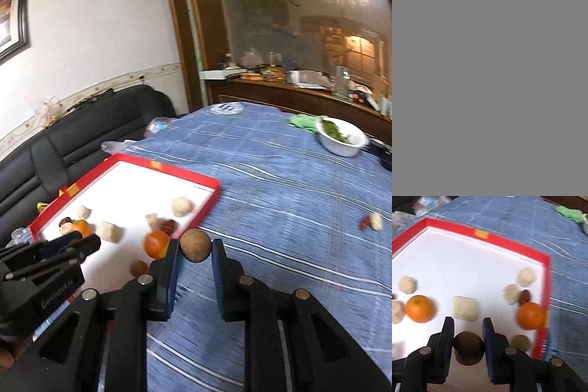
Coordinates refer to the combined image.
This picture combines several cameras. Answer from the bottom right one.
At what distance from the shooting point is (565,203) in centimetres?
68.4

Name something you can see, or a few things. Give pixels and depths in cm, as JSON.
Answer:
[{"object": "red-rimmed tray", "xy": [547, 273], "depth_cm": 23.8}, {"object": "dark brown round fruit", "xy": [469, 347], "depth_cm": 10.3}]

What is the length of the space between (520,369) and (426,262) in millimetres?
214

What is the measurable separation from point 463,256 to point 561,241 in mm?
259

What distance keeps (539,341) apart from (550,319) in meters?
0.056

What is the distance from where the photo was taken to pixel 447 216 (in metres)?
0.337

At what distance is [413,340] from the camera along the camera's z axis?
15.3 cm

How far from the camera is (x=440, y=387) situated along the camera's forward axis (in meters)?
0.130

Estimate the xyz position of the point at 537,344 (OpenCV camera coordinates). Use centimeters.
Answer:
(5.6, 5.8, 16.5)

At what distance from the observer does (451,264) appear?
233 millimetres

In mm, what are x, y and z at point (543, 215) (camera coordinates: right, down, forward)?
(194, -262, 456)

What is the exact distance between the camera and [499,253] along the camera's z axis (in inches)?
10.74

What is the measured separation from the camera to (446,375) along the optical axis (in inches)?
2.81

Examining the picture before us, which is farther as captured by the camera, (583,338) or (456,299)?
(583,338)

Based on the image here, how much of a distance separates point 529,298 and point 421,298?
0.456 feet

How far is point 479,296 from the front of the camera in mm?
207

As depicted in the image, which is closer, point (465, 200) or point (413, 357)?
point (413, 357)

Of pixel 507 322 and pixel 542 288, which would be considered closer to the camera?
pixel 507 322
